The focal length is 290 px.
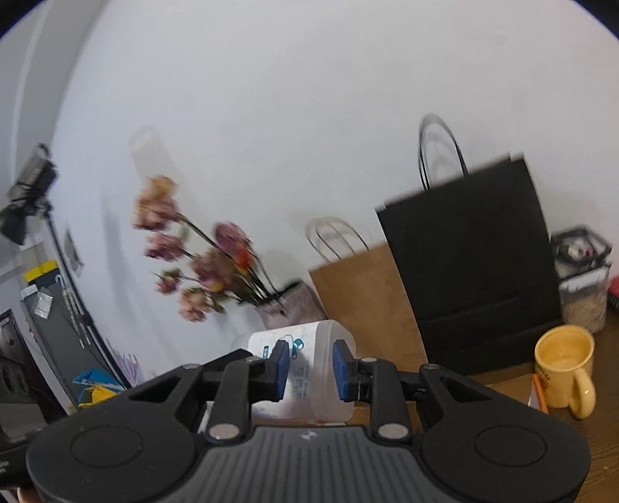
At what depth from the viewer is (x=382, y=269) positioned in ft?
1.668

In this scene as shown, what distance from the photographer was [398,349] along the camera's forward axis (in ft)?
1.733

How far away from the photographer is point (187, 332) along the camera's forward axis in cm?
105.4

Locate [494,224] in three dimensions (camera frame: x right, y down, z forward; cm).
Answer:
(26.0, -7.7, 34.4)

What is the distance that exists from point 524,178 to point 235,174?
60.3 cm

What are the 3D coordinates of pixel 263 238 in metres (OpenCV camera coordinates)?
(-0.113, -0.099, 0.687)

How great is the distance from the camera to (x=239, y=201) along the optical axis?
2.219 ft

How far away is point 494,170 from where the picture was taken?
0.316 metres

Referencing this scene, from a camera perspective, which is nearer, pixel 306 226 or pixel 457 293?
pixel 457 293

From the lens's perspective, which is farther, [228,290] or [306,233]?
[306,233]

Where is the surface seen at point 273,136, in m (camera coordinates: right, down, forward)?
(-0.080, -0.307, 0.566)

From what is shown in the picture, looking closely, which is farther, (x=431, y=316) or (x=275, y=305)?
(x=275, y=305)

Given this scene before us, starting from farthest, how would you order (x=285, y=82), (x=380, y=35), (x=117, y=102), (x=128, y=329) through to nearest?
1. (x=128, y=329)
2. (x=117, y=102)
3. (x=285, y=82)
4. (x=380, y=35)

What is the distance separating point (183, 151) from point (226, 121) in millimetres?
184

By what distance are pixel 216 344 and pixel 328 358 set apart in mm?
928

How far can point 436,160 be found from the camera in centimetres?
44.0

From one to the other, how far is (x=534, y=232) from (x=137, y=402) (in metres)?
0.450

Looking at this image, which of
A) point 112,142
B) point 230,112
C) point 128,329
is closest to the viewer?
point 230,112

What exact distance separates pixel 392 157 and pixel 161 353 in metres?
1.344

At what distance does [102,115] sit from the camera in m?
0.840

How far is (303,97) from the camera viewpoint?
499mm

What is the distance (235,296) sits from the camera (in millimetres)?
642

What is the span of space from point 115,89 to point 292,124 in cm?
86.7
